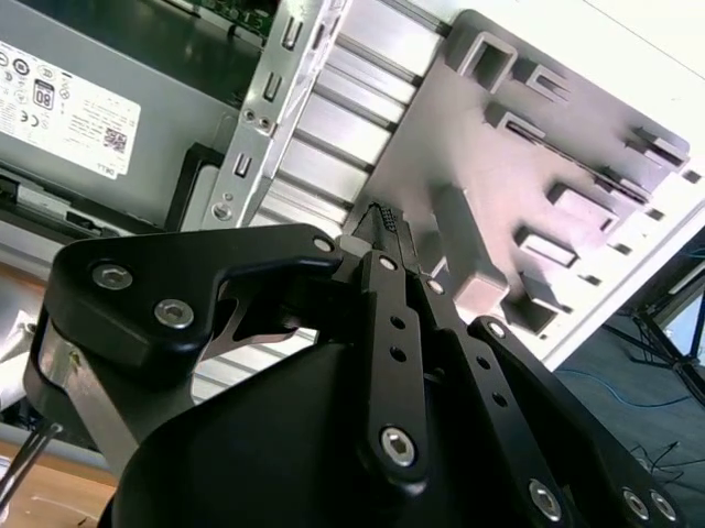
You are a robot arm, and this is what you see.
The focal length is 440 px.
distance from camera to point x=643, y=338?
about 52.4 in
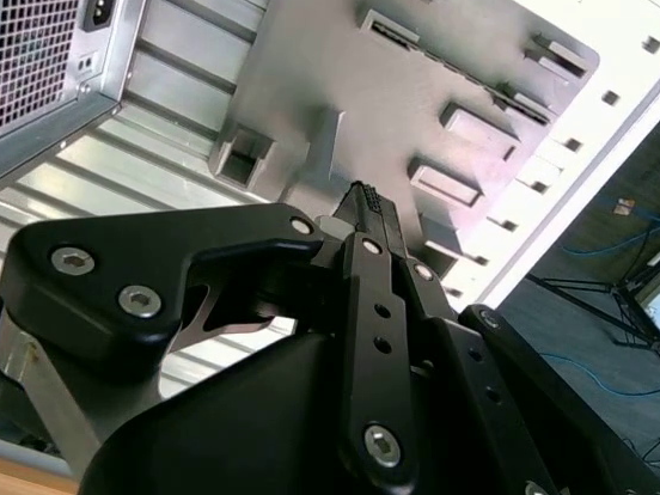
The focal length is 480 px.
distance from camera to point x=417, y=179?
about 14.0 in
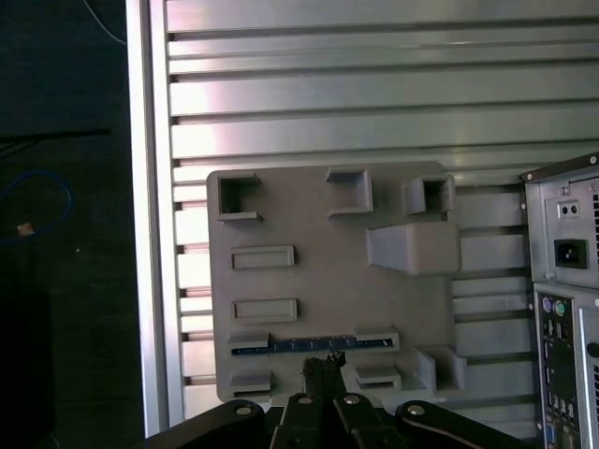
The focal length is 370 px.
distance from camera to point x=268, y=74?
about 13.6 in
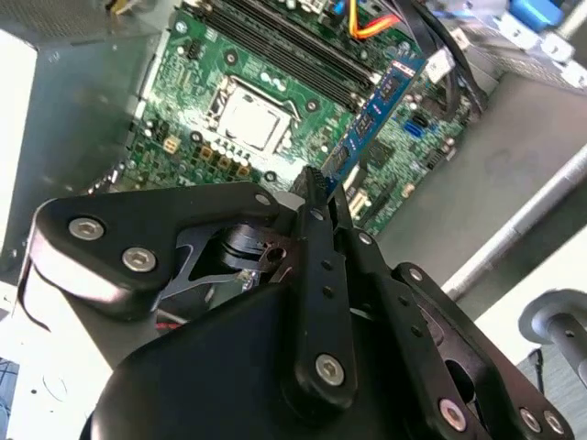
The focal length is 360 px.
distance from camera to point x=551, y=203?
about 6.7 in
